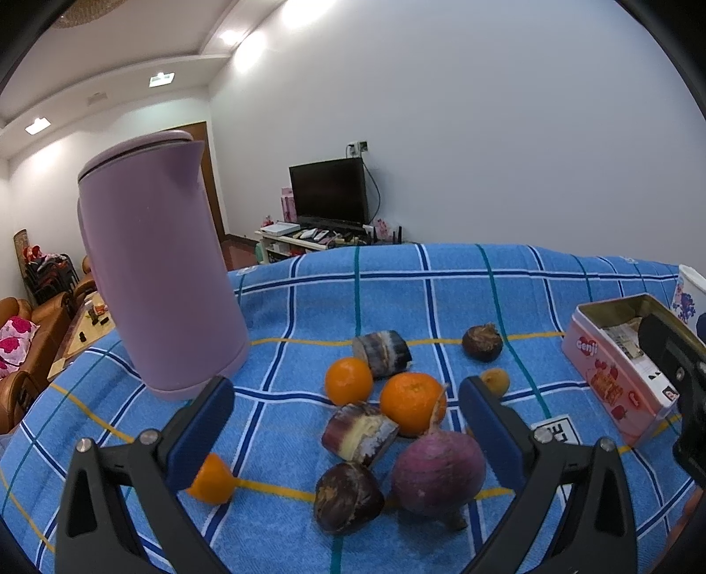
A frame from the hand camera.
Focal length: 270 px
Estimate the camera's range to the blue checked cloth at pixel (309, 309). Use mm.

303

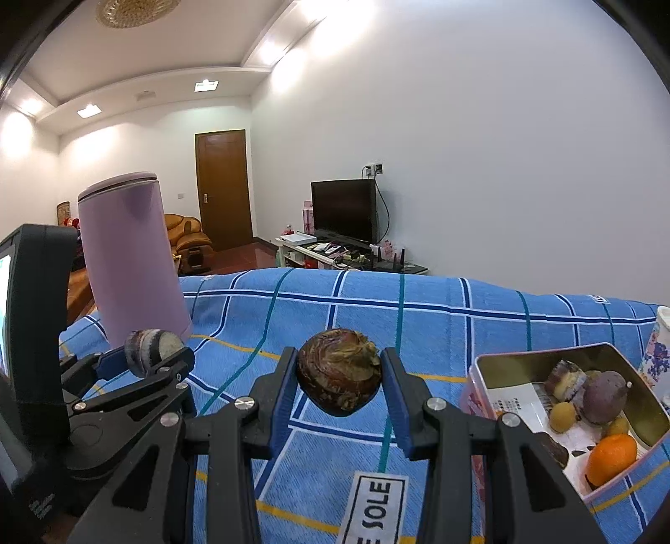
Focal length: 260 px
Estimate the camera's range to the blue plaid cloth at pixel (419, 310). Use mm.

276

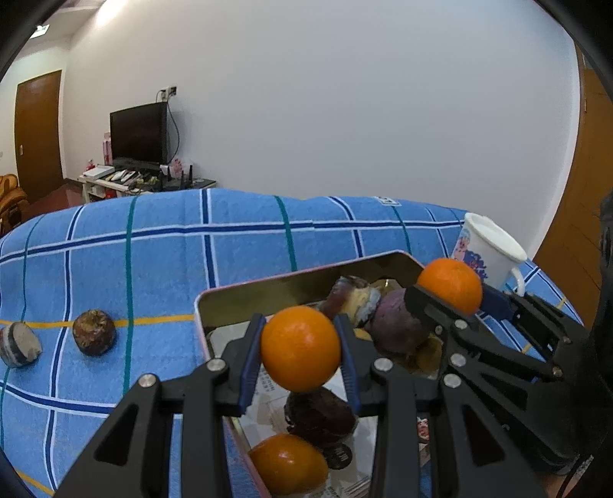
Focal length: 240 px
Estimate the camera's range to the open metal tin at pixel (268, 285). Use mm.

164

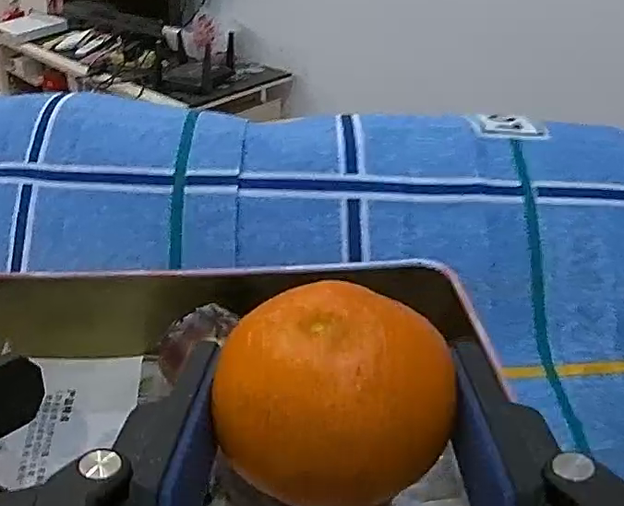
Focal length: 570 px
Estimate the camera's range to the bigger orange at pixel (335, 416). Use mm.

91

